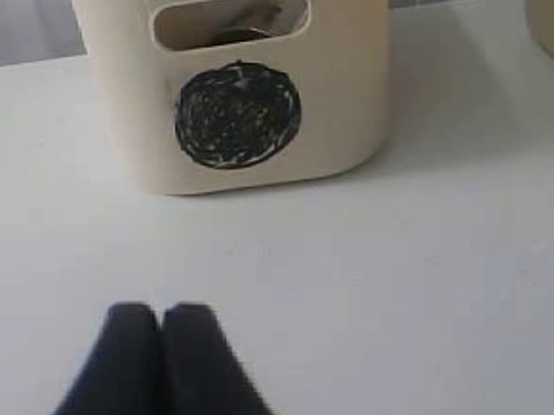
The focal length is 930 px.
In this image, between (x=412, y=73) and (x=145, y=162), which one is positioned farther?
(x=412, y=73)

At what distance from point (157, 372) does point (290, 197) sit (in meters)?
0.421

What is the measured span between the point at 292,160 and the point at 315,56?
0.210ft

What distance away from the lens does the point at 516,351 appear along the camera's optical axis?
0.399 meters

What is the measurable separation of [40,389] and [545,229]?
0.245 metres

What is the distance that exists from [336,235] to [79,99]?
26.8 centimetres

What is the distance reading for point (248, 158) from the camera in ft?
1.654

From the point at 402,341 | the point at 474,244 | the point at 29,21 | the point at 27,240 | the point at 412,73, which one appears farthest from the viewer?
the point at 29,21

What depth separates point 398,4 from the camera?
78.5cm

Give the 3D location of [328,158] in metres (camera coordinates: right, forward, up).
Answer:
(0.027, 0.511, 0.026)

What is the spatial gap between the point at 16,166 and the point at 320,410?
294 mm

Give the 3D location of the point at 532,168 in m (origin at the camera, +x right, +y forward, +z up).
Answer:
(0.131, 0.515, 0.022)

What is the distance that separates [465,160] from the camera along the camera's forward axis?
530mm

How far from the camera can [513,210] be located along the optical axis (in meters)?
0.484

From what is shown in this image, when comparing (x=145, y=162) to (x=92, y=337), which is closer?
(x=92, y=337)

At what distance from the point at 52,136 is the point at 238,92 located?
0.632 feet

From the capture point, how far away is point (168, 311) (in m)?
0.409

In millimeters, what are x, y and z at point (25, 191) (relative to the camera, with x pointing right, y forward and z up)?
(-152, 557, 9)

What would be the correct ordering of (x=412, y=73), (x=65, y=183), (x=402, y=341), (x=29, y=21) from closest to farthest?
1. (x=402, y=341)
2. (x=65, y=183)
3. (x=412, y=73)
4. (x=29, y=21)

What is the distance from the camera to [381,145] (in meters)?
0.553

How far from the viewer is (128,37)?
458 mm

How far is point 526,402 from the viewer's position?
1.232ft

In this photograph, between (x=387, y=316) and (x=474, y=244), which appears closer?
(x=387, y=316)
